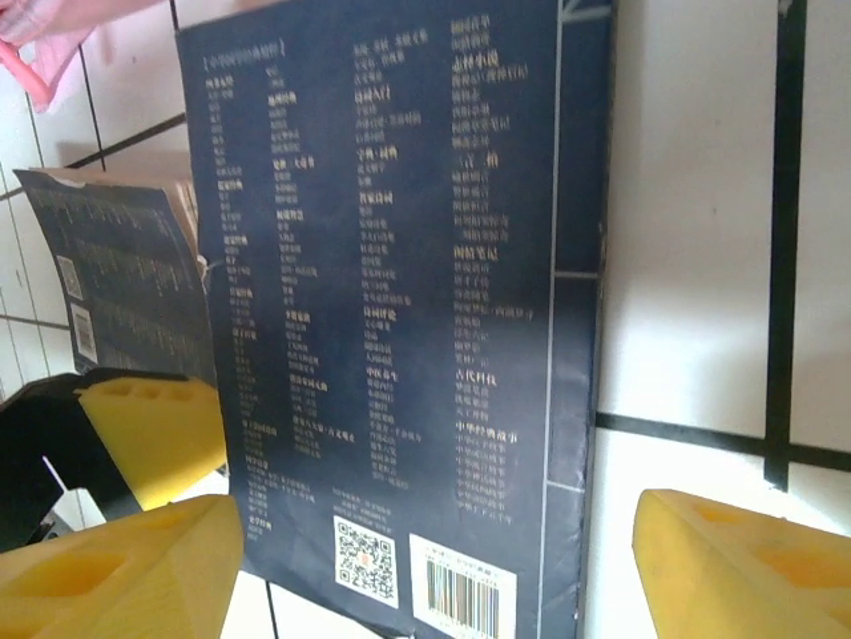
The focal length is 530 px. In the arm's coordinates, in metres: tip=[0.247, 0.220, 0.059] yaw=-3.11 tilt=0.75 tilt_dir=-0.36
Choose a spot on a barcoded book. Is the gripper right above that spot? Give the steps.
Barcoded book: pixel (400, 159)
Going straight down, the gripper lands at: (547, 445)
Offset right in the image ≈ -0.036 m
Offset up in the image ≈ 0.066 m
Image right, in the arm's axes = (cos(yaw), sin(yaw)) = (cos(-3.11), sin(-3.11)) = (-1.000, -0.032)
Image up, in the arm's axes = (-sin(yaw), cos(yaw)) = (0.032, -1.000)
Move = offset right × image right + offset up × image up = -0.036 × (-1.000, -0.032) + 0.066 × (0.032, -1.000) = (0.038, -0.065) m
Target = tip + move = (0.247, 0.220) + (0.038, -0.065) = (0.285, 0.155) m
Distance to move = √(0.038² + (-0.065)²) = 0.075 m
Lined up (within 0.02 m)? 0.075 ≥ 0.02, so no
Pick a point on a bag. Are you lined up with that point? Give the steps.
Bag: pixel (57, 25)
Going straight down, the gripper lands at: (547, 445)
Offset right in the image ≈ -0.181 m
Offset up in the image ≈ 0.124 m
Image right, in the arm's axes = (cos(yaw), sin(yaw)) = (cos(-3.11), sin(-3.11)) = (-1.000, -0.032)
Image up, in the arm's axes = (-sin(yaw), cos(yaw)) = (0.032, -1.000)
Move = offset right × image right + offset up × image up = -0.181 × (-1.000, -0.032) + 0.124 × (0.032, -1.000) = (0.185, -0.118) m
Target = tip + move = (0.247, 0.220) + (0.185, -0.118) = (0.432, 0.102) m
Distance to move = √(0.185² + (-0.118)²) = 0.219 m
Lined up (within 0.02 m)? 0.219 ≥ 0.02, so no
